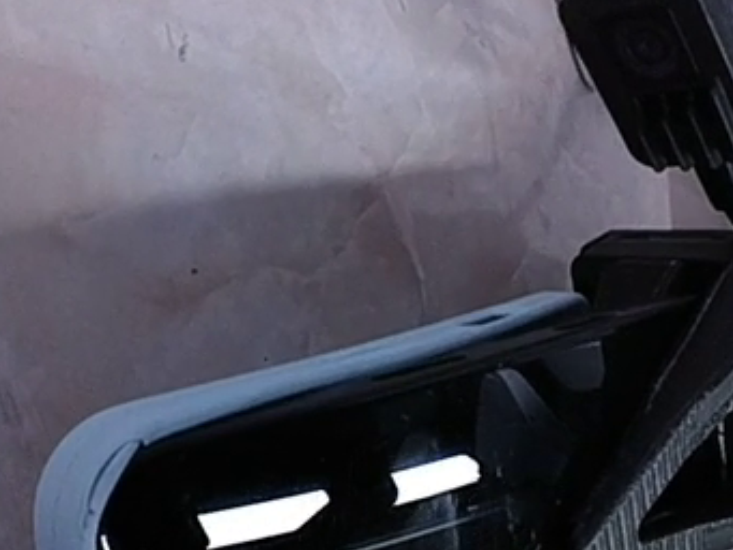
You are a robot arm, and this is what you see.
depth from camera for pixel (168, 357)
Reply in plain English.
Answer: The camera is separated from pixel (168, 357) by 0.134 m.
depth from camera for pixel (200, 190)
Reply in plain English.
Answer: The camera is separated from pixel (200, 190) by 0.142 m.
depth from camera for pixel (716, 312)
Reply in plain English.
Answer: The camera is separated from pixel (716, 312) by 0.145 m.
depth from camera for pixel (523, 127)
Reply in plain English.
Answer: The camera is separated from pixel (523, 127) by 0.234 m.
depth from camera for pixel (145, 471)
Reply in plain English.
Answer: The camera is separated from pixel (145, 471) by 0.090 m.
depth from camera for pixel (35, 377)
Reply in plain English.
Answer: The camera is separated from pixel (35, 377) by 0.115 m.
